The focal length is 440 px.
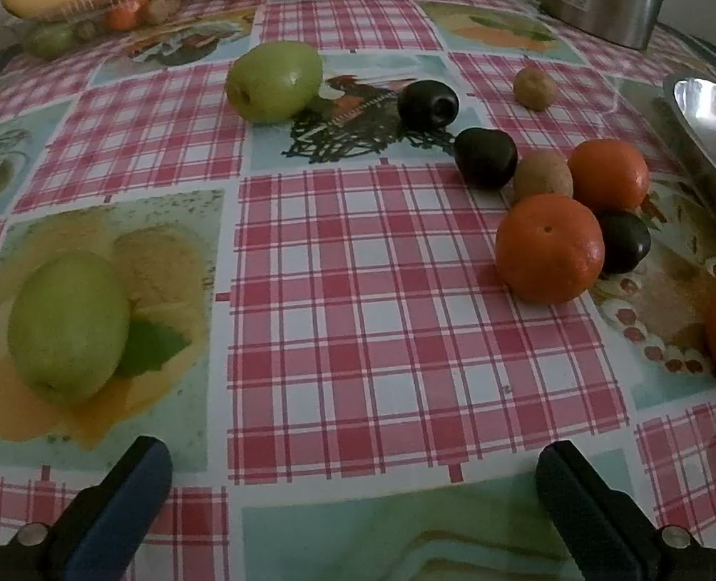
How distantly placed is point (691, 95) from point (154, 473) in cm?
36.9

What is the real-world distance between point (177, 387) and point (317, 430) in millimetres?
44

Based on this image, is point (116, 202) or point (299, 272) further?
point (116, 202)

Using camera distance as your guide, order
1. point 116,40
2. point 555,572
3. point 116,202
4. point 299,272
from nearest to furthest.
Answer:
1. point 555,572
2. point 299,272
3. point 116,202
4. point 116,40

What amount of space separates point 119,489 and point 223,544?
1.30 inches

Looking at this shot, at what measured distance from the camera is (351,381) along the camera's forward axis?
12.4cm

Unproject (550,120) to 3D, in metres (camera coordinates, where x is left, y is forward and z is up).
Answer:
(-0.106, 0.214, 0.095)

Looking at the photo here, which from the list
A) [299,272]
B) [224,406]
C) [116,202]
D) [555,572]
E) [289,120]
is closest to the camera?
[555,572]

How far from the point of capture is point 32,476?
99mm

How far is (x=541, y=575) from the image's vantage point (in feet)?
0.291

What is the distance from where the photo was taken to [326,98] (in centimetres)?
21.6

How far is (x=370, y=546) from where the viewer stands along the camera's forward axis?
0.096 meters

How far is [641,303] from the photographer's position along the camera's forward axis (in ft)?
0.470

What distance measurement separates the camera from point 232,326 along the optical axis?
13.4 cm

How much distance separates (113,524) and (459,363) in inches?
4.03

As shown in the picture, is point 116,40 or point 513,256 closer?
point 513,256

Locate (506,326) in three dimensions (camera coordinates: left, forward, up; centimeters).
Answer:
(-4.8, 13.6, -1.1)

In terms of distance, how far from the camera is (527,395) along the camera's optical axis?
0.121 m

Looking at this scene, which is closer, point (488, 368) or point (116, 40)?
point (488, 368)

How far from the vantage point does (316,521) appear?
99mm

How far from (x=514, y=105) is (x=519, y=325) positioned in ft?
0.482

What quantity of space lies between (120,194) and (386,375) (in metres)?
0.141

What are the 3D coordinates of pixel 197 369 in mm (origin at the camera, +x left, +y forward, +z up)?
(48, 124, -24)
